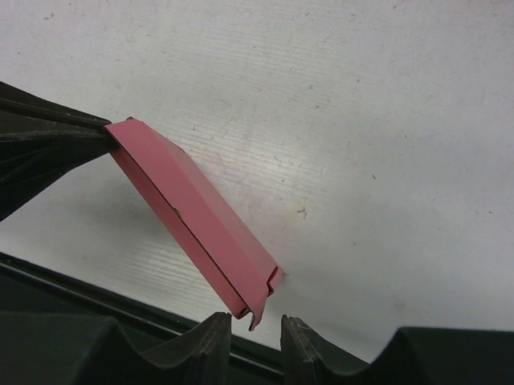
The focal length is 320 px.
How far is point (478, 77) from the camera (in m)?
0.236
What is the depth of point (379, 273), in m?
0.230
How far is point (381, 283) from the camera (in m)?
0.229
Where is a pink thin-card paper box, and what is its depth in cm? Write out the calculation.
Location: (242, 272)
Edge pixels: (121, 122), (265, 302)
Size in pixels = √((265 − 121)² + (302 − 122)²) = 231 px
Real size ≈ 12.5 cm
Distance from the camera = focal length × real size / size in pixels = 320 × 12.5 / 231 = 17.3 cm
